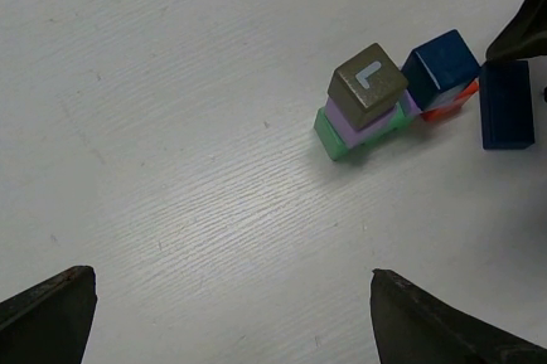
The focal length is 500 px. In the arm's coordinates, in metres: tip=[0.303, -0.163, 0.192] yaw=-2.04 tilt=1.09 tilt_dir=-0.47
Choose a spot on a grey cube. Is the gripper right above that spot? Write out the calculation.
Grey cube: pixel (367, 86)
Spot straight below the gripper: (240, 305)
Error right in the picture: about 0.066 m
Error up in the picture: about 0.109 m
Picture right, in the arm's axes = (cos(yaw), sin(yaw)) = (cos(-2.04), sin(-2.04)) = (-0.452, -0.892)
Picture up, in the arm's axes = (-sin(yaw), cos(yaw)) = (0.892, -0.452)
Move = error right * picture right + error up * picture up = 0.066 * (-0.452, -0.892) + 0.109 * (0.892, -0.452) = (0.067, -0.108) m
Goal = tip + move = (0.303, -0.163) + (0.067, -0.108) = (0.370, -0.271) m
Length of the move = sqrt(0.067^2 + (-0.108)^2) = 0.127 m
Lined up (within 0.02 m)? 0.127 >= 0.02, so no
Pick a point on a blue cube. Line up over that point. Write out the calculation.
Blue cube: pixel (507, 119)
Spot straight below the gripper: (240, 305)
Error right in the picture: about 0.178 m
Error up in the picture: about 0.124 m
Picture right, in the arm's axes = (cos(yaw), sin(yaw)) = (cos(-2.04), sin(-2.04)) = (-0.452, -0.892)
Picture up, in the arm's axes = (-sin(yaw), cos(yaw)) = (0.892, -0.452)
Move = error right * picture right + error up * picture up = 0.178 * (-0.452, -0.892) + 0.124 * (0.892, -0.452) = (0.030, -0.215) m
Goal = tip + move = (0.303, -0.163) + (0.030, -0.215) = (0.333, -0.378) m
Length of the move = sqrt(0.030^2 + (-0.215)^2) = 0.217 m
Lined up already (within 0.02 m)? 0.217 >= 0.02, so no
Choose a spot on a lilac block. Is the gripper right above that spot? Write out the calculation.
Lilac block: pixel (353, 137)
Spot straight below the gripper: (240, 305)
Error right in the picture: about 0.067 m
Error up in the picture: about 0.097 m
Picture right, in the arm's axes = (cos(yaw), sin(yaw)) = (cos(-2.04), sin(-2.04)) = (-0.452, -0.892)
Picture up, in the arm's axes = (-sin(yaw), cos(yaw)) = (0.892, -0.452)
Move = error right * picture right + error up * picture up = 0.067 * (-0.452, -0.892) + 0.097 * (0.892, -0.452) = (0.056, -0.104) m
Goal = tip + move = (0.303, -0.163) + (0.056, -0.104) = (0.359, -0.267) m
Length of the move = sqrt(0.056^2 + (-0.104)^2) = 0.118 m
Lined up (within 0.02 m)? 0.118 >= 0.02, so no
